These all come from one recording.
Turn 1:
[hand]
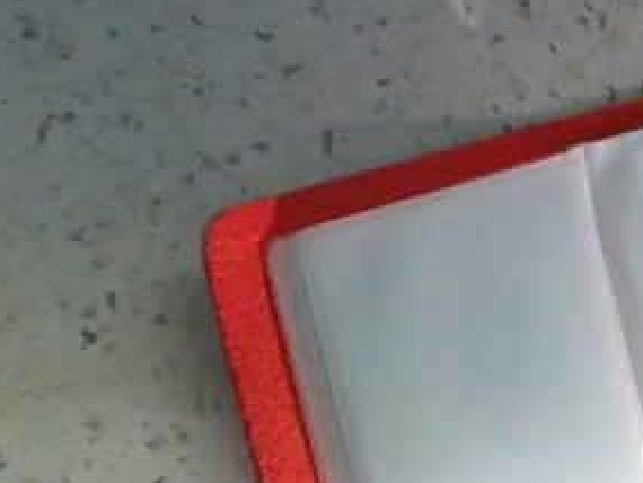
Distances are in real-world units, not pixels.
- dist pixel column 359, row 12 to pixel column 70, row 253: 2.6in.
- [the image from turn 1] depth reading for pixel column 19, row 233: 5.8in.
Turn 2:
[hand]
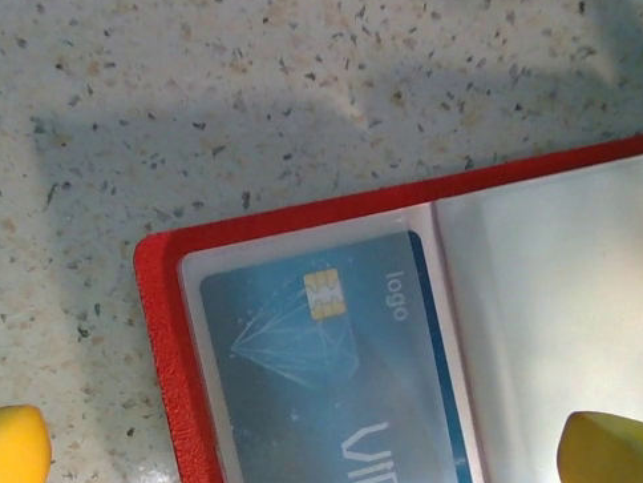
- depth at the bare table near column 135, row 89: 5.0in.
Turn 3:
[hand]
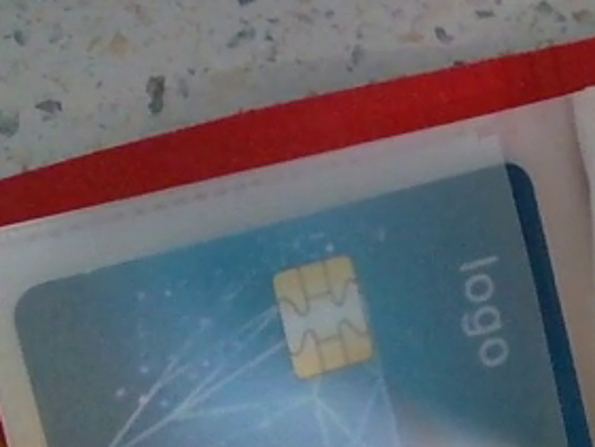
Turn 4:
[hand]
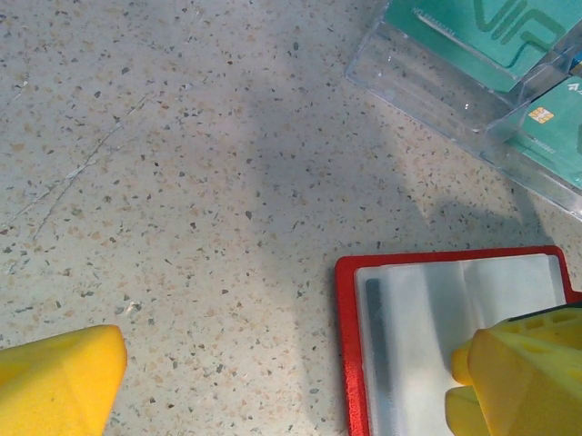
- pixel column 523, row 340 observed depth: 3.2in.
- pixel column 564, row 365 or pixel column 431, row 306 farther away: Pixel column 431, row 306.
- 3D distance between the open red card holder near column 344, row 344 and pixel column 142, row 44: 7.3in.
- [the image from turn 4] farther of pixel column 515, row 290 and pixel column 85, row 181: Pixel column 515, row 290.
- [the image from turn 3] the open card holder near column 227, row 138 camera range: 3.6in.
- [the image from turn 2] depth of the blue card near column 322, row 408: 4.8in.
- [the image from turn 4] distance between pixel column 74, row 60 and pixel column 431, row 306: 8.7in.
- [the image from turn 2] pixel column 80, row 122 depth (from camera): 4.9in.
